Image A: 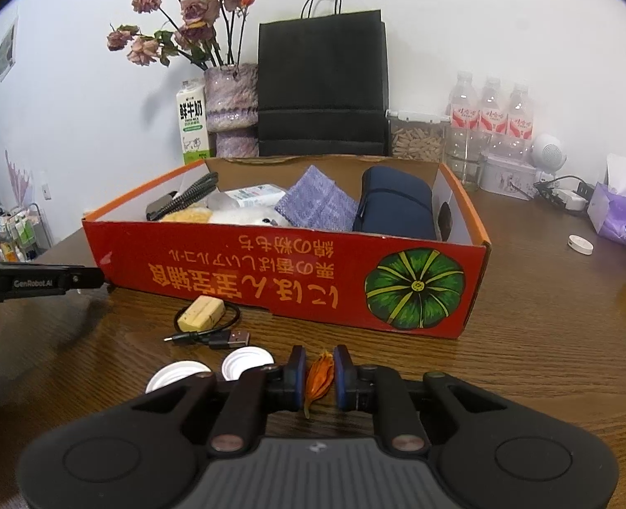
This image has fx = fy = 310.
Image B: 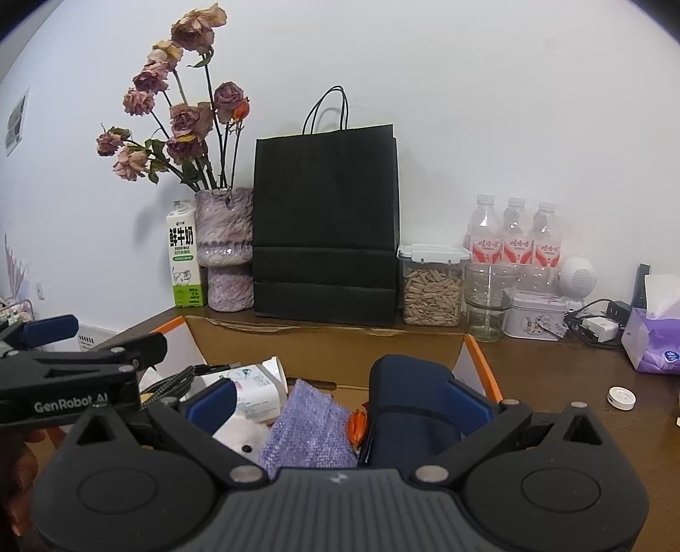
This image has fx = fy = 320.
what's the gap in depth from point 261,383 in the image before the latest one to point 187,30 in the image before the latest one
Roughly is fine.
roughly 349 mm
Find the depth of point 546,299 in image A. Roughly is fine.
roughly 213 mm
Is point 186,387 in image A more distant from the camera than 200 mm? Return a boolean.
false
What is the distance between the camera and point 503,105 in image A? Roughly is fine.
roughly 485 mm
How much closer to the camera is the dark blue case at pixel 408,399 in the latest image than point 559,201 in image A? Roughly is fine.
233 mm
